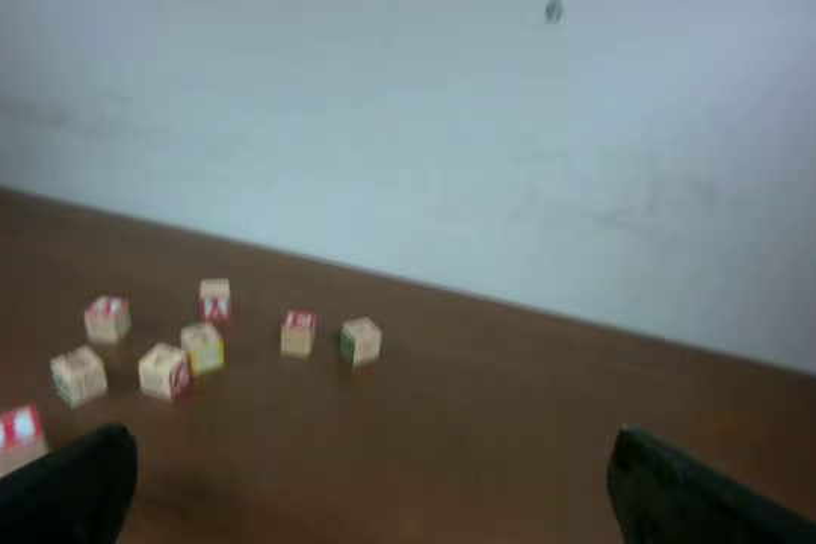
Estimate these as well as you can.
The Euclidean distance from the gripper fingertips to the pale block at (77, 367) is 39.7 centimetres.
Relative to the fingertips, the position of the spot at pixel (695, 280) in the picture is higher.
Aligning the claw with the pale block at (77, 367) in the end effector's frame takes 24.5 centimetres to the left and 17.1 centimetres down.
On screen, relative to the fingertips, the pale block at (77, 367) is higher.
